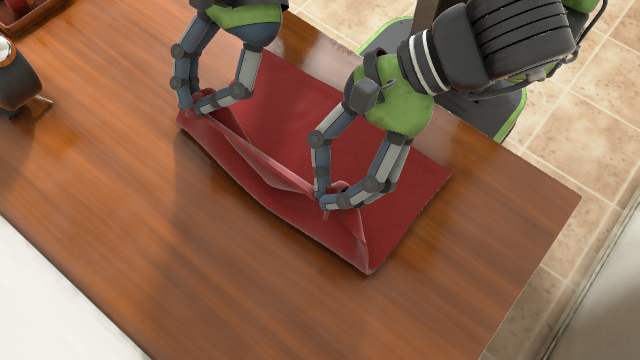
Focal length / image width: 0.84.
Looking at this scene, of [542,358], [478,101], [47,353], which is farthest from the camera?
[478,101]

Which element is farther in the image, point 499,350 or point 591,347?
point 499,350

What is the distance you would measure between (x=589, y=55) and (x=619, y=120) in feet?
0.914

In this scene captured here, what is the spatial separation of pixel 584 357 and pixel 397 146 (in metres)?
0.871

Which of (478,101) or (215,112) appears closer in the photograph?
(215,112)

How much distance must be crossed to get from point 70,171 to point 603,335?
1039 millimetres

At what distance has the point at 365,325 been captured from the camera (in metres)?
0.602

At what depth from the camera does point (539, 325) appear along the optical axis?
1457 millimetres

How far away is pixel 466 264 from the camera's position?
63.8cm

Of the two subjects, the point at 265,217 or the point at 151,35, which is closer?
the point at 265,217

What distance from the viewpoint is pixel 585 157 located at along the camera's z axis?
171.1cm

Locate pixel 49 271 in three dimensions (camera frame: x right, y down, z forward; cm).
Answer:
(-24.9, 8.4, 49.7)

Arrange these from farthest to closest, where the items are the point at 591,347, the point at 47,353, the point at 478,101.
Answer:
the point at 478,101 > the point at 591,347 > the point at 47,353

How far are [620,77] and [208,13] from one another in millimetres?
1753

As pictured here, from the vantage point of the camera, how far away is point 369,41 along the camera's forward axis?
157.9 centimetres

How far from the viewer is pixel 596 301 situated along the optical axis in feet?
4.274

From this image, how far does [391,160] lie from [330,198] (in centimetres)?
7.5

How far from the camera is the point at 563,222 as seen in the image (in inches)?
26.28

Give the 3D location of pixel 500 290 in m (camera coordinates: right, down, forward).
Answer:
(0.209, 0.128, 0.625)

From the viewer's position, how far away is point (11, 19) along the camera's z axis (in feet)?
2.610

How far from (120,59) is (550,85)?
5.005 feet

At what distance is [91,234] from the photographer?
2.113 feet

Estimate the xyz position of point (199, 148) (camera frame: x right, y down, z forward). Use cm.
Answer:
(-15.7, -4.1, 70.4)
